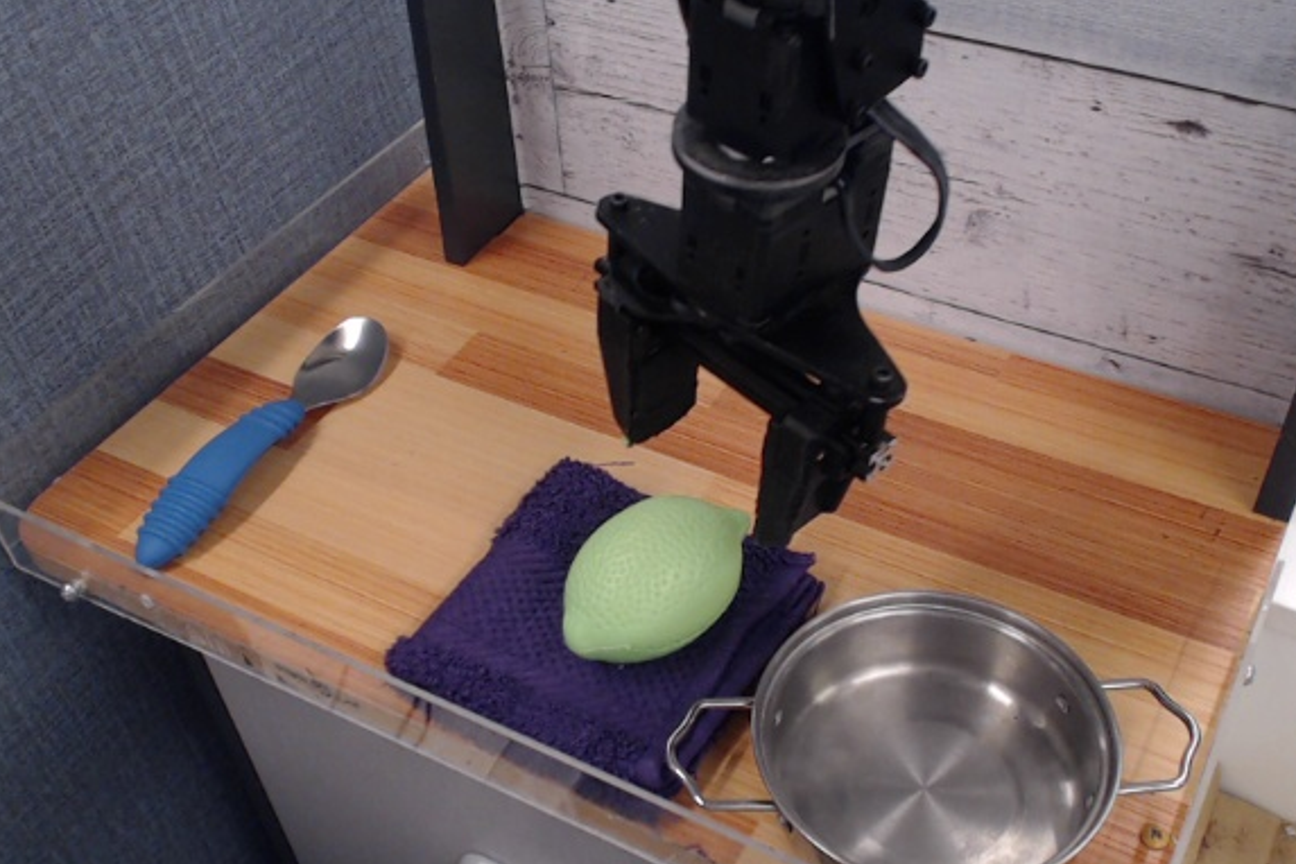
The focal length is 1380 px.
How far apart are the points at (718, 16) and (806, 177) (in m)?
0.04
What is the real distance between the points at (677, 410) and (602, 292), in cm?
5.2
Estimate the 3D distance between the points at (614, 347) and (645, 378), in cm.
1.4
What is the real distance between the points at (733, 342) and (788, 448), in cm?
3.7
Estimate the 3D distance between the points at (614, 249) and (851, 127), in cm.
8.3
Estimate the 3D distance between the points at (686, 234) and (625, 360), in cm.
5.3
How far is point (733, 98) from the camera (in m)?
0.30
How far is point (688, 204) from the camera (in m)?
0.33
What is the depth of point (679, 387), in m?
0.40
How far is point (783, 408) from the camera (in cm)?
34.8
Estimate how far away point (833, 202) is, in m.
0.33
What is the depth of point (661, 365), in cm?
38.6
